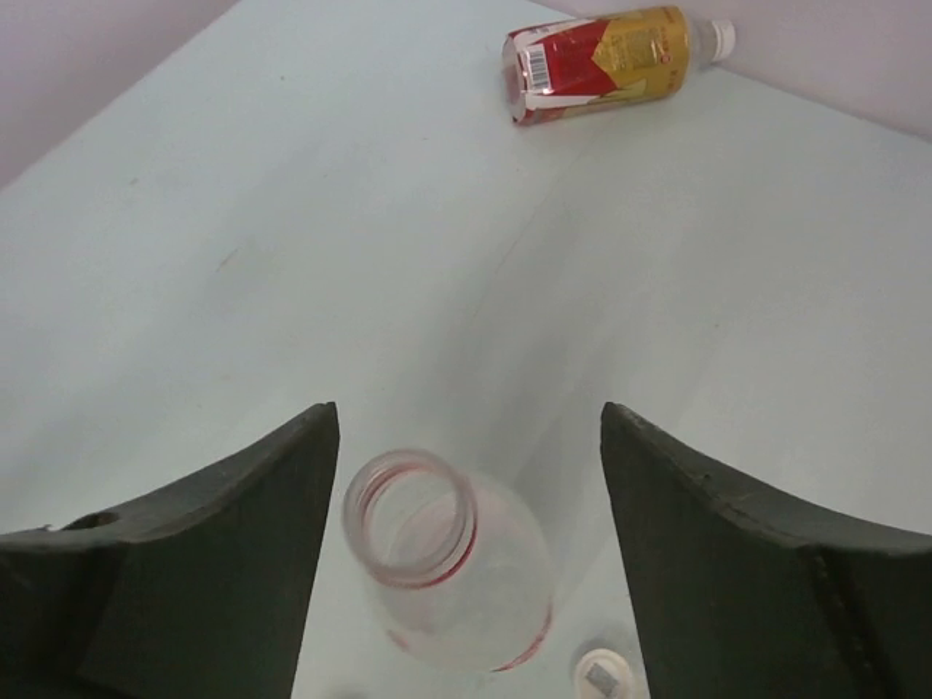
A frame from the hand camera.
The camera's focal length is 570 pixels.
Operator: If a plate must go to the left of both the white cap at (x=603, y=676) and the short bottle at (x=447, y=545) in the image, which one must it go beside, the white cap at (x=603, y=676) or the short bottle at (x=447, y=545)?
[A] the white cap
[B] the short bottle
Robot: B
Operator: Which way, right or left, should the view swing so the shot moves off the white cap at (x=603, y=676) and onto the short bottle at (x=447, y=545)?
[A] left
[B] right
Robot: A
